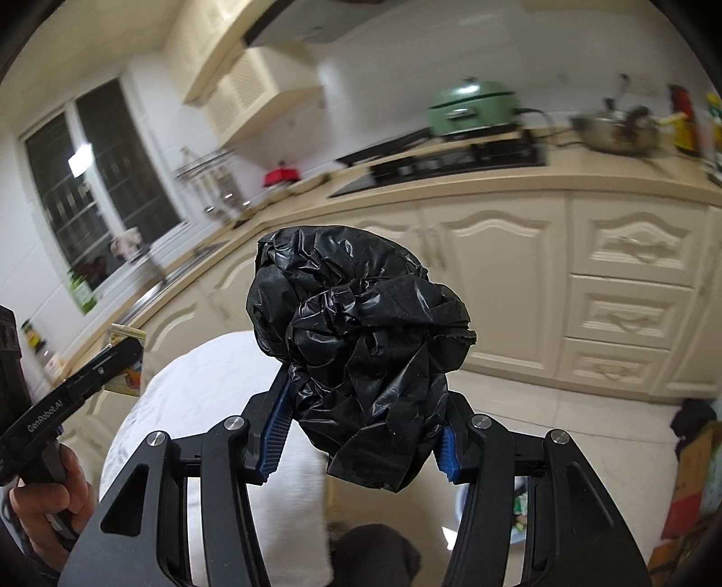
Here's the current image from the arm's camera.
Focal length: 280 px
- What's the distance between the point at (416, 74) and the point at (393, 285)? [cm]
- Approximately 129.3 cm
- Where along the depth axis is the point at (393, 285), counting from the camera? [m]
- Approximately 0.098 m
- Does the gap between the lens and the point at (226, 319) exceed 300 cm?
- No
